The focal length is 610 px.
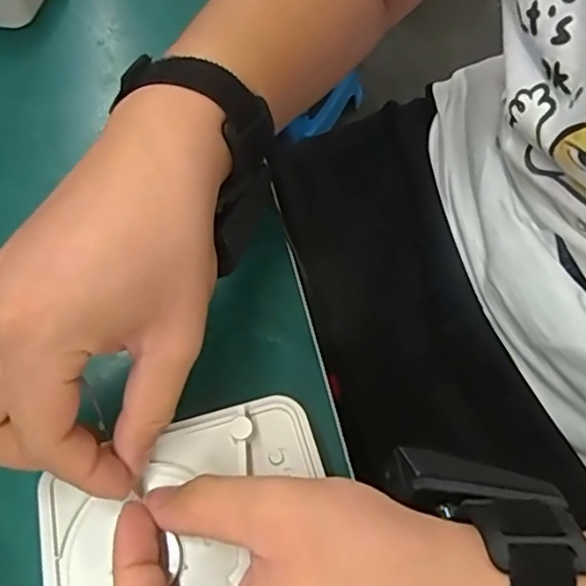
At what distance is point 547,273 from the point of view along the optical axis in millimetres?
368

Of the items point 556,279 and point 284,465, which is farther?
point 556,279

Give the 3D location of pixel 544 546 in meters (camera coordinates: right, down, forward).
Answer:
(0.082, 0.082, 0.220)

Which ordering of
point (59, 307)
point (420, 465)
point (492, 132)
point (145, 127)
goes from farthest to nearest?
point (492, 132), point (420, 465), point (145, 127), point (59, 307)

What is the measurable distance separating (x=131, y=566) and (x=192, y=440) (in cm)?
6.0

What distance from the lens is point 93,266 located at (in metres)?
0.215

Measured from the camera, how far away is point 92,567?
0.266 m

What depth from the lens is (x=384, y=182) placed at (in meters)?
0.502

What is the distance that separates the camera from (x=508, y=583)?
213mm

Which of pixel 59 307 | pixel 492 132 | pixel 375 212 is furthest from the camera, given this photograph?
pixel 375 212

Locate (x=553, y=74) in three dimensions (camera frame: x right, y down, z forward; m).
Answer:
(0.120, -0.103, 0.281)

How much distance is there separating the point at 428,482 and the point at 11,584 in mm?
202

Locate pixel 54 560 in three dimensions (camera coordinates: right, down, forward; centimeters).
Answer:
(-10.2, 11.1, 26.5)

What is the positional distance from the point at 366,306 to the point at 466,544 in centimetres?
29.3

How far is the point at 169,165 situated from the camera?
0.235m

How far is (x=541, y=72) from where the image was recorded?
28.7 centimetres

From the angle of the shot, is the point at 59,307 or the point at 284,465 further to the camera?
the point at 284,465

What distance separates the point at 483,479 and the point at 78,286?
187mm

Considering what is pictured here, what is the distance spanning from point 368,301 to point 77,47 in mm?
316

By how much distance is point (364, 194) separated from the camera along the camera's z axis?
50.1 cm

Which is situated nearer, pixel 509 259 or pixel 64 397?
pixel 64 397

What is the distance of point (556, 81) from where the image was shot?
280 millimetres

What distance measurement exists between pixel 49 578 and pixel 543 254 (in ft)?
1.006
